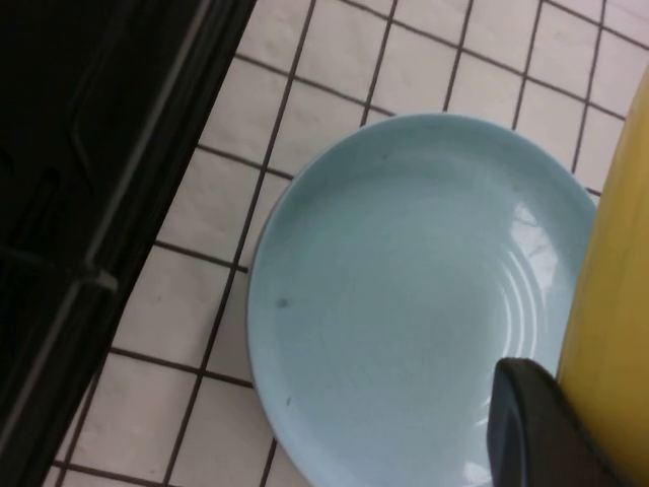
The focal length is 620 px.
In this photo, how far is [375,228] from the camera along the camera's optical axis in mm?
306

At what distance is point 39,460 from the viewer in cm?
25.0

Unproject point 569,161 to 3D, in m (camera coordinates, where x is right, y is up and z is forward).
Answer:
(0.141, 0.051, 0.361)

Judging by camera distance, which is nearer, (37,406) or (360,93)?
(37,406)

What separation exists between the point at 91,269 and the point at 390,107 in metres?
0.175

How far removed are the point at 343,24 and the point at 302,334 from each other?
169 millimetres

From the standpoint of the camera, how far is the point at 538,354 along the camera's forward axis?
31.6 cm

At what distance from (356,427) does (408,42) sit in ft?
0.683

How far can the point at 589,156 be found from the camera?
1.199 ft

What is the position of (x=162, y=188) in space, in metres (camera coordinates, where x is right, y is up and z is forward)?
(-0.075, 0.028, 0.284)

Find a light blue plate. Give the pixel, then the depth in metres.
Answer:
(406, 294), 0.307 metres

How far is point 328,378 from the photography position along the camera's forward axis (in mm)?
288

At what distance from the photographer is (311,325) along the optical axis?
0.950ft

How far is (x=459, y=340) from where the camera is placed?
312 millimetres

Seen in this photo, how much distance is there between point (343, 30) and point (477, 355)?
185 millimetres

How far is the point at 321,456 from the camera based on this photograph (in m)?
0.276

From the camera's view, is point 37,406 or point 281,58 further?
point 281,58

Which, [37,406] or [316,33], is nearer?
[37,406]
